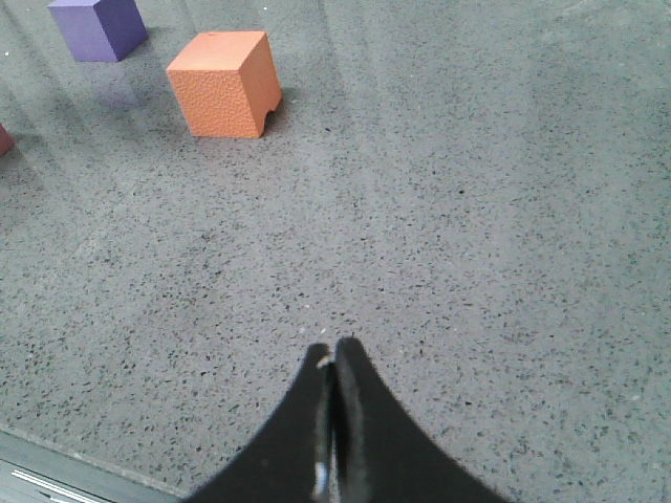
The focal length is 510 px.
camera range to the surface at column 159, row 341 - 27.1 centimeters
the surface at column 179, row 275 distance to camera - 30.4 centimeters
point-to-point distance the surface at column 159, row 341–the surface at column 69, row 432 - 5.7 centimeters
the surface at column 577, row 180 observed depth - 30.0 centimeters
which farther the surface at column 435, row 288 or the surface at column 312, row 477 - the surface at column 435, row 288
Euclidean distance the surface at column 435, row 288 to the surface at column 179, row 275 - 15.0 centimeters
